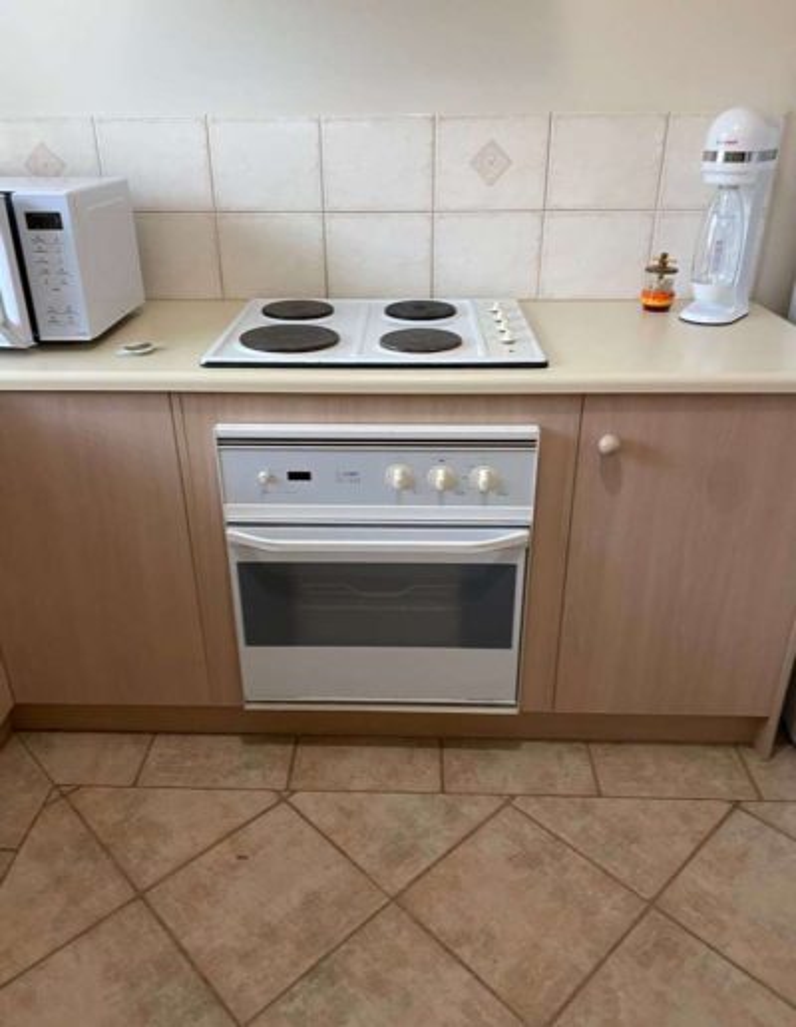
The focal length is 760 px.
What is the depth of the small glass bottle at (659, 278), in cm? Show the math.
Endpoints: (665, 251), (655, 311)
True size ≈ 13.6 cm
Size in the image = sqrt((665 - 655)^2 + (311 - 251)^2) = 61 px
Distance = focal length * true size / size in the image = 760 * 13.6 / 61 = 169.4 cm
